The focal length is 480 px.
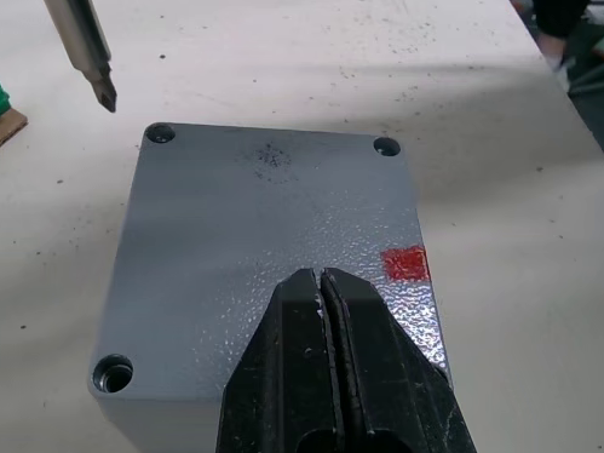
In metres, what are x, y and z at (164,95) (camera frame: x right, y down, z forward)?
(-0.067, -0.063, 0.229)

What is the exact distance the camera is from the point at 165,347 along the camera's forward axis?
9.4 cm

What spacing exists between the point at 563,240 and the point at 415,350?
0.156 m

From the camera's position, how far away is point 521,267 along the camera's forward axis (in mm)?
190

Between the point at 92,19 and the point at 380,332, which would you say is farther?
the point at 92,19

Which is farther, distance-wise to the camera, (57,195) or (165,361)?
(57,195)

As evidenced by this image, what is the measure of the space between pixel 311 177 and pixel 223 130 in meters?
0.029

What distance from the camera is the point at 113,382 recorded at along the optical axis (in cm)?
9.6

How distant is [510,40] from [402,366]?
0.898 feet

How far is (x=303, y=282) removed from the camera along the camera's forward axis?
9.6 cm

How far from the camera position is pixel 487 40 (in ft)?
0.924

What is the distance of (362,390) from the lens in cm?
6.1

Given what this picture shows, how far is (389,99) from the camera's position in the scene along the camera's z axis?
0.800 ft

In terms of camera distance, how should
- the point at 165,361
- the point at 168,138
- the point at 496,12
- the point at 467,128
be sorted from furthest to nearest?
the point at 496,12, the point at 467,128, the point at 168,138, the point at 165,361

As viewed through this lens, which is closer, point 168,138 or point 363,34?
point 168,138

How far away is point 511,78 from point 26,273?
0.824 ft

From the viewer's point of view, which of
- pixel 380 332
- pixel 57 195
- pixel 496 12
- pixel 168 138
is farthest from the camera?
pixel 496 12

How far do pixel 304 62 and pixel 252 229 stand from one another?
6.56 inches

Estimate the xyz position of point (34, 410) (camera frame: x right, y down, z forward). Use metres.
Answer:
(-0.080, 0.055, 0.134)

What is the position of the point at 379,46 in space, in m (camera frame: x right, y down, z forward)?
(0.043, -0.100, 0.271)

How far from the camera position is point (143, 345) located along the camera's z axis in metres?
0.095

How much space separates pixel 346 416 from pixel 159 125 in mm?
98

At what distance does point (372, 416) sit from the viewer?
0.058 m
